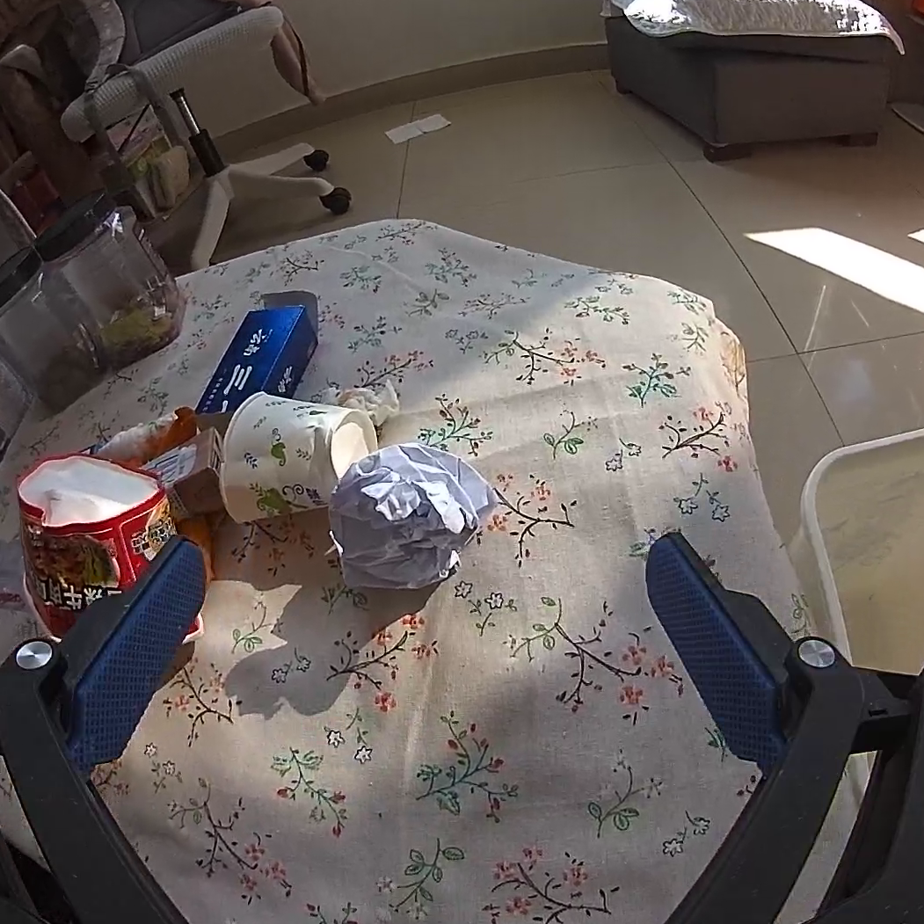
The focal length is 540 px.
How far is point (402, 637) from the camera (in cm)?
25.1
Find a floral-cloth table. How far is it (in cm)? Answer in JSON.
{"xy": [517, 739], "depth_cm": 20.1}
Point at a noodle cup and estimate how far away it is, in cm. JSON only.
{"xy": [95, 528], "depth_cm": 22.1}
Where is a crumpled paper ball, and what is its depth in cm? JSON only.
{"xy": [407, 511], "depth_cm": 21.3}
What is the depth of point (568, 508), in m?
0.271
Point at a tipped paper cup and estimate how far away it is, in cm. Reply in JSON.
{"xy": [293, 458], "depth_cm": 28.8}
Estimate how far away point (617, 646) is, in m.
0.218
